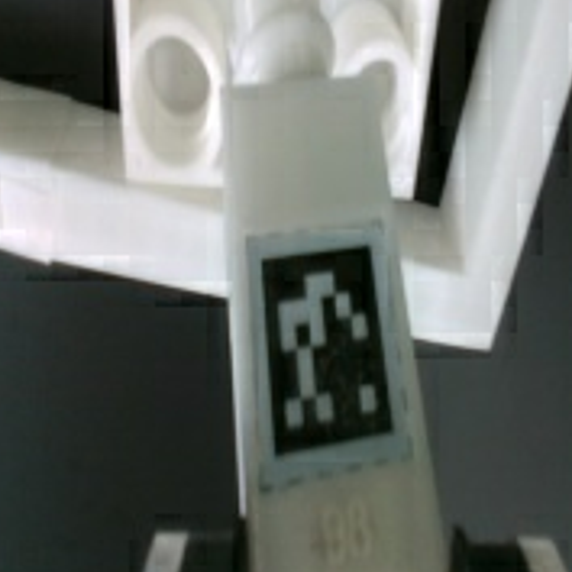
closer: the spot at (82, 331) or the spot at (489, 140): spot at (489, 140)
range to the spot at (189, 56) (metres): 0.19
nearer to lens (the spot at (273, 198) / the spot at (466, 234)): spot at (273, 198)
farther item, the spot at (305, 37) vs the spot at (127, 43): spot at (127, 43)
